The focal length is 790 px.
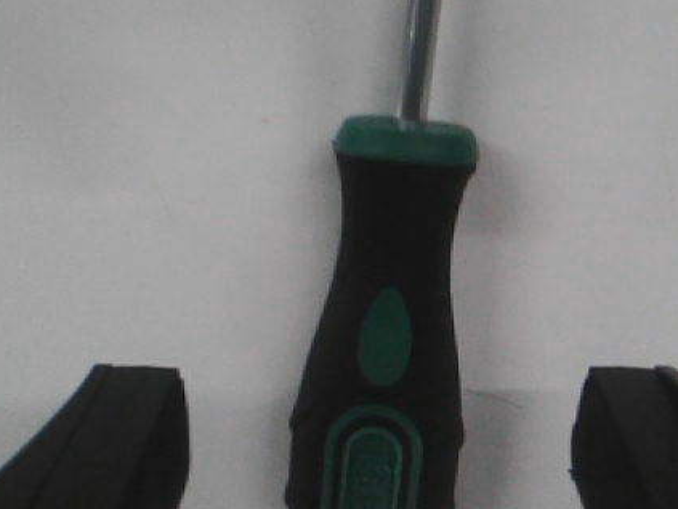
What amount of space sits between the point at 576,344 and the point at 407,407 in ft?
0.143

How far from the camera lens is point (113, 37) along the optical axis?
0.534 feet

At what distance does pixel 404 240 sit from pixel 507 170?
0.097 feet

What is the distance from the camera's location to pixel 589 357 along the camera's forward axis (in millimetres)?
167

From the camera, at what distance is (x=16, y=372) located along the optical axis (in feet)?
0.614

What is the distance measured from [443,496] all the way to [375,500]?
13mm

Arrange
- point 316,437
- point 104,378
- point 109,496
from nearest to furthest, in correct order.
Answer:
point 109,496 < point 104,378 < point 316,437

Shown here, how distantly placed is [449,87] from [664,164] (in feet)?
0.148

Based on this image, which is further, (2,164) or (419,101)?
(2,164)

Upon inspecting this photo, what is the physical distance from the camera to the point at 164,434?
0.105 meters

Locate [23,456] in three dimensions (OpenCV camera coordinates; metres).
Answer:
(-0.035, 0.023, 0.094)

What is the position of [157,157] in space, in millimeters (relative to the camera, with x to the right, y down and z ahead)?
(-38, -20, 168)

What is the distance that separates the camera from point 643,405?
0.101 metres

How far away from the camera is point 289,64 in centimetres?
15.9

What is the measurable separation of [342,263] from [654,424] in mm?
68

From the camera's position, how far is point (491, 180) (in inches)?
6.26

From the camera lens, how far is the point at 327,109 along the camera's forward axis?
160 mm

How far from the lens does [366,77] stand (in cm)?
15.7

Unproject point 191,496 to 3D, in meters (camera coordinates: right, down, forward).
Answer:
(-0.034, 0.056, 0.189)

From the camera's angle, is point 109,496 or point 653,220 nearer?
point 109,496

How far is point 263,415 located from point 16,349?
0.188ft

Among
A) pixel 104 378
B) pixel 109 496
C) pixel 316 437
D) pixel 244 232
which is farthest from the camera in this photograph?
pixel 244 232

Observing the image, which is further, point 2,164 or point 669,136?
point 2,164
